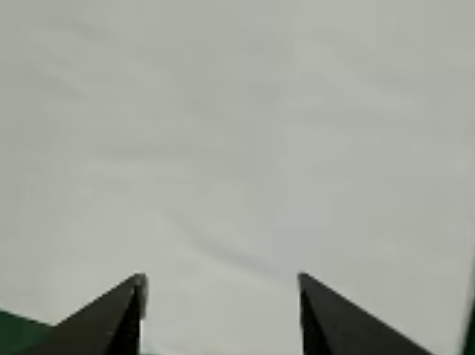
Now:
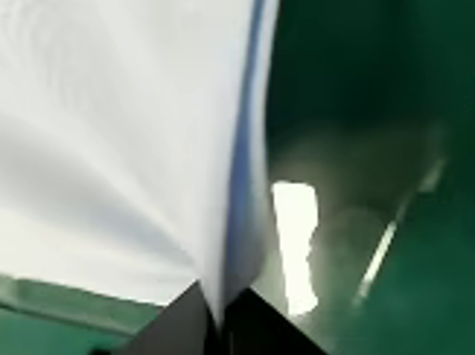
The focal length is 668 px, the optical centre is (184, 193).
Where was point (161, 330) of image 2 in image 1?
on the gripper
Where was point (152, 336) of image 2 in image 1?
on the gripper
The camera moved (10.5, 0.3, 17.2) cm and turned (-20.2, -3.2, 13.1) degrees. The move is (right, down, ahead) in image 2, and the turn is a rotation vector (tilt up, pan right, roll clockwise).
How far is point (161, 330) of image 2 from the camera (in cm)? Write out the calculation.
Match in image 1: it moves with the camera, so can't triangulate
Estimated depth: about 13.0 cm
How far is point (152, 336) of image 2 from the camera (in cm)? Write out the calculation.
Match in image 1: it moves with the camera, so can't triangulate
Estimated depth: about 12.7 cm
